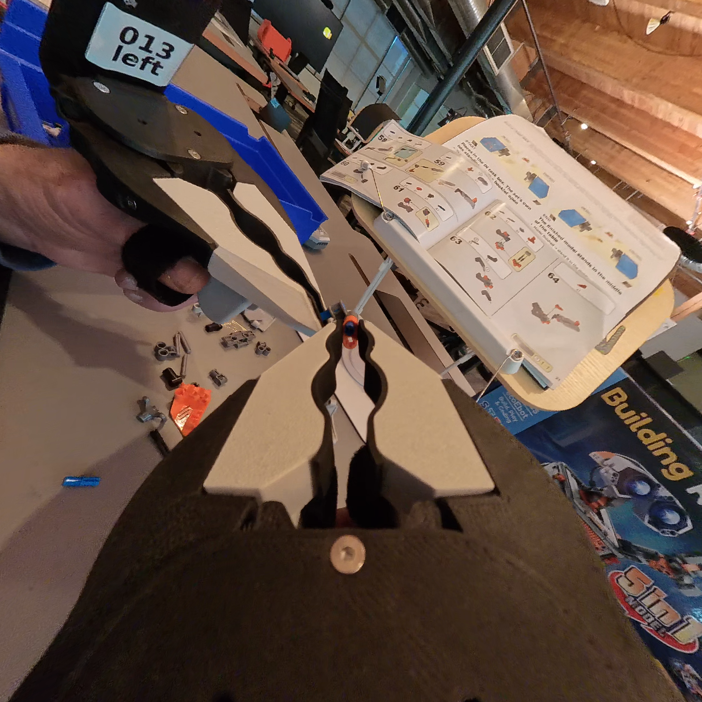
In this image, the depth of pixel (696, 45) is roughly 304.5 cm.
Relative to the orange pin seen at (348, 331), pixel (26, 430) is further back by 3.4 cm.
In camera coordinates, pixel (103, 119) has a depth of 12.4 cm.
